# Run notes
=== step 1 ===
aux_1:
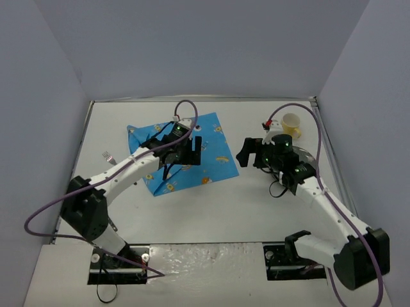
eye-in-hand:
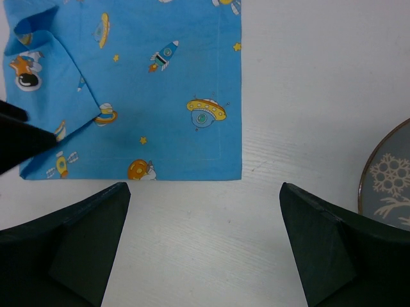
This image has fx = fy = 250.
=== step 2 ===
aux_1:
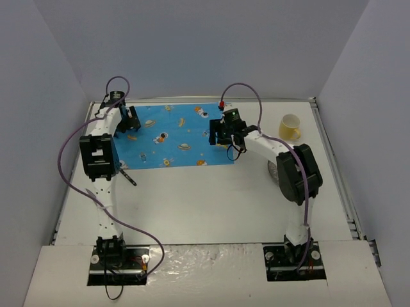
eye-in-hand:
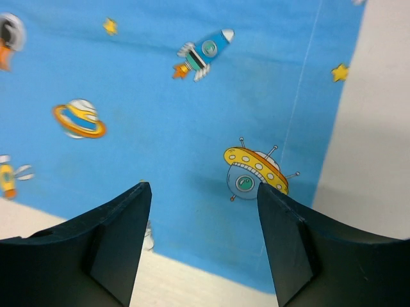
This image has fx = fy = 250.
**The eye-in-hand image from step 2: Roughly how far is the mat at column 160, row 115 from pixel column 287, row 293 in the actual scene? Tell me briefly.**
Close to 16.2 cm.

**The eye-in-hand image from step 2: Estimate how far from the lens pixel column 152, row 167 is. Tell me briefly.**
About 22.1 cm.

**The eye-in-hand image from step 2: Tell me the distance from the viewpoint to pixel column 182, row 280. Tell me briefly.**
Its depth is about 22.2 cm.

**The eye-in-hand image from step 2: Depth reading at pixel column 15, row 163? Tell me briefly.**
It's about 25.8 cm away.

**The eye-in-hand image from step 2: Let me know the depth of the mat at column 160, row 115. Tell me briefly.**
The depth is 21.5 cm.

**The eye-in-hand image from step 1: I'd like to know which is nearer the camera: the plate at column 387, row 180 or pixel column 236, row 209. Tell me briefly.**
Pretty sure it's the plate at column 387, row 180.

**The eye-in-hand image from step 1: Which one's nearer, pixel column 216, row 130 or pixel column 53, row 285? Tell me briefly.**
Pixel column 53, row 285, it seems.

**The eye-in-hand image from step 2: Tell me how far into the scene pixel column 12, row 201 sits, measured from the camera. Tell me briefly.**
About 26.3 cm from the camera.

